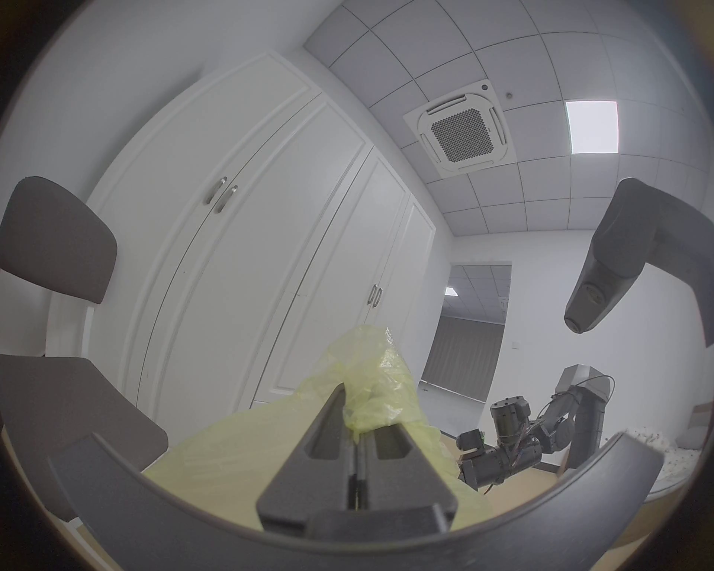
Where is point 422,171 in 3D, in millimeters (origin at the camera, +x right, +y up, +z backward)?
(832, 1433, -2117)

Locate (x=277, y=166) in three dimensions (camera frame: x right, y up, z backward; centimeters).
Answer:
(-28.9, 44.4, -61.6)

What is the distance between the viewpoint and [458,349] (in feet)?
20.610

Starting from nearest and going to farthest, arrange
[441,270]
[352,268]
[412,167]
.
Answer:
[352,268]
[412,167]
[441,270]

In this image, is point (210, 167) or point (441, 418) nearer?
point (210, 167)

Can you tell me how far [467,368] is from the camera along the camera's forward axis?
5770 mm

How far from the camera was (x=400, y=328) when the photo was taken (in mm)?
1163

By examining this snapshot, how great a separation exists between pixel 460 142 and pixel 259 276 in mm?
2167

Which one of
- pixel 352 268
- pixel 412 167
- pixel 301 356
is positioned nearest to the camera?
pixel 301 356

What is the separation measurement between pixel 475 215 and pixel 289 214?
270.1 cm

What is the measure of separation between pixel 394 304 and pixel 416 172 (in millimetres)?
1963

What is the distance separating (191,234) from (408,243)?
1.091 metres

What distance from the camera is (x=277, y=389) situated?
0.670m

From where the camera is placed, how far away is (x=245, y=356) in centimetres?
59.0

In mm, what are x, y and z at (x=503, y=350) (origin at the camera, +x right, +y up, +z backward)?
(1746, -757, -1866)

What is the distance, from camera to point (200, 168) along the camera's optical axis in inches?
17.60

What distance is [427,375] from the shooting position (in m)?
6.089

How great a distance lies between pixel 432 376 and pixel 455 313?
94.86 inches

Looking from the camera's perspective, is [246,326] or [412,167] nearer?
[246,326]

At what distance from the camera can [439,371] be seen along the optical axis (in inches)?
244.33

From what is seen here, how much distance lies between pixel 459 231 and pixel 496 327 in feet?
15.591

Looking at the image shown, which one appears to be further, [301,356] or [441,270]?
[441,270]

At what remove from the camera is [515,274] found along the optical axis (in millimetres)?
2089
